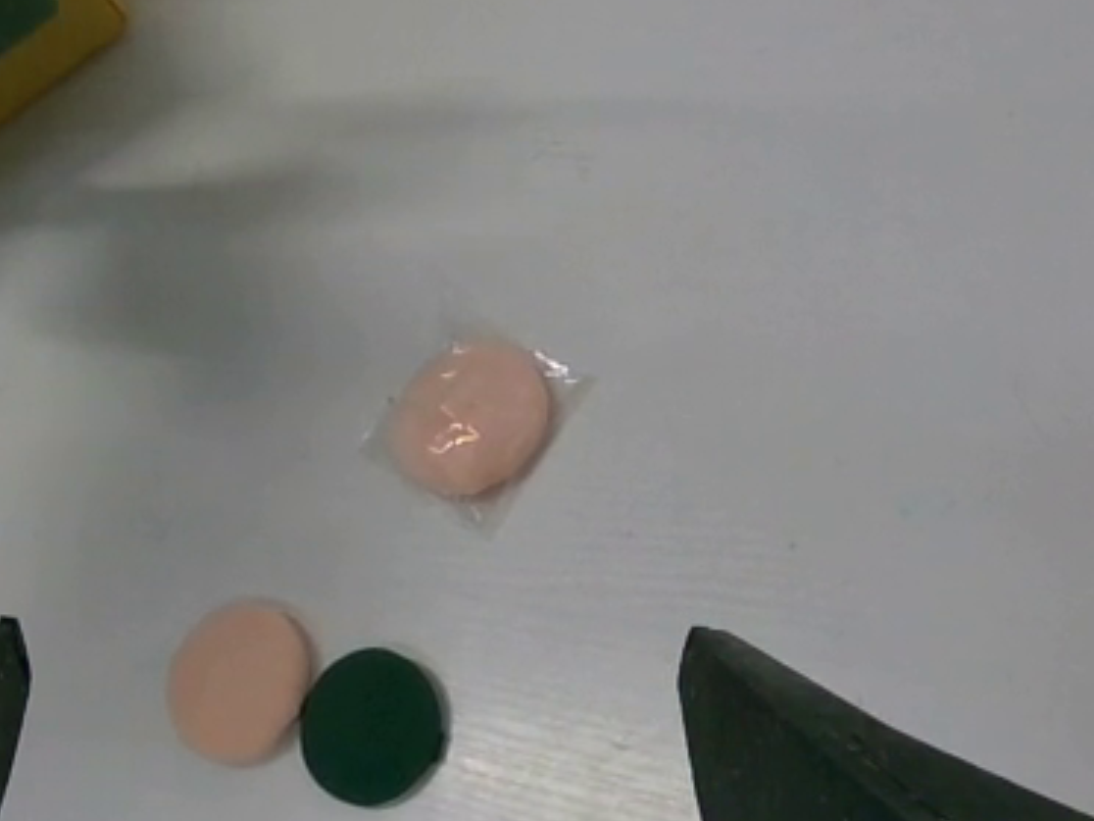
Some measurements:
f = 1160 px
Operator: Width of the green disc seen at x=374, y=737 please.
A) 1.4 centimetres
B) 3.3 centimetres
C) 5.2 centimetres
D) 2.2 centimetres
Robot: C)
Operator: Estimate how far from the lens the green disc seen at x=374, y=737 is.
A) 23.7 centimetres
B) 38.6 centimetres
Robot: B)
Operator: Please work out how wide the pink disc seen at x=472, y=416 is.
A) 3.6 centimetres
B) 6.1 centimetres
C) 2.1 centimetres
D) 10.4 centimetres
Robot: B)
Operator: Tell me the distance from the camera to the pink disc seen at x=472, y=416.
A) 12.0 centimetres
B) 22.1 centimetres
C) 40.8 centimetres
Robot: C)
